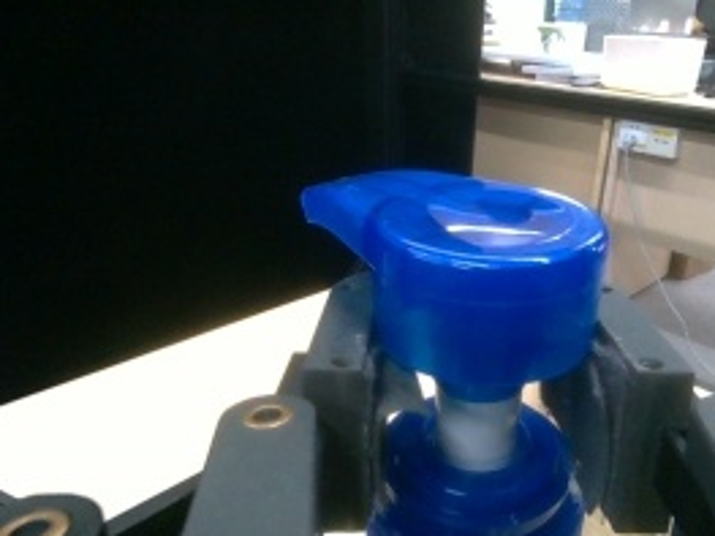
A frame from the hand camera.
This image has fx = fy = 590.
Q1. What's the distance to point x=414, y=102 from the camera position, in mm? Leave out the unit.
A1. 1547

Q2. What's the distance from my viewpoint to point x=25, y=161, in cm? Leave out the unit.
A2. 117.6

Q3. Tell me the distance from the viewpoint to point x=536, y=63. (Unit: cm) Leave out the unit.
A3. 184.1

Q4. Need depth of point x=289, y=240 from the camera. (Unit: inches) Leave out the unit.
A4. 62.9

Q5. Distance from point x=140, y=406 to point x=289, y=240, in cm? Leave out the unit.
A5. 106.8

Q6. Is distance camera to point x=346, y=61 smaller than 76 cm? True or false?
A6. false

